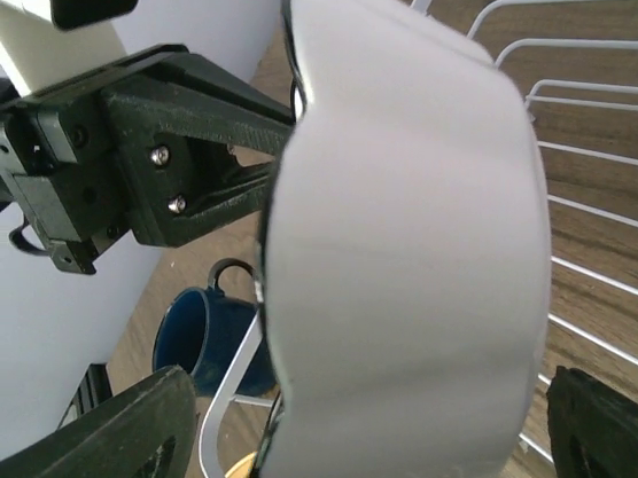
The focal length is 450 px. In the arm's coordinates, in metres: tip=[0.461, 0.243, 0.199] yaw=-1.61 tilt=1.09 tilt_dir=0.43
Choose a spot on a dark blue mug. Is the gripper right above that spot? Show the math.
Dark blue mug: pixel (212, 324)
Where the gripper would land: (613, 434)
Error right in the image: about -0.256 m
Error up in the image: about 0.084 m
Image right, in the arm's axes = (cos(yaw), sin(yaw)) = (cos(-1.61), sin(-1.61)) = (-0.039, -0.999)
Image up, in the arm's axes = (-sin(yaw), cos(yaw)) = (0.999, -0.039)
Move = error right * image right + error up * image up = -0.256 * (-0.039, -0.999) + 0.084 * (0.999, -0.039) = (0.094, 0.252) m
New position = tip + move = (0.461, 0.243) + (0.094, 0.252) = (0.555, 0.495) m
Distance to move = sqrt(0.094^2 + 0.252^2) = 0.269 m
Lined up (within 0.02 m)? 0.269 >= 0.02, so no
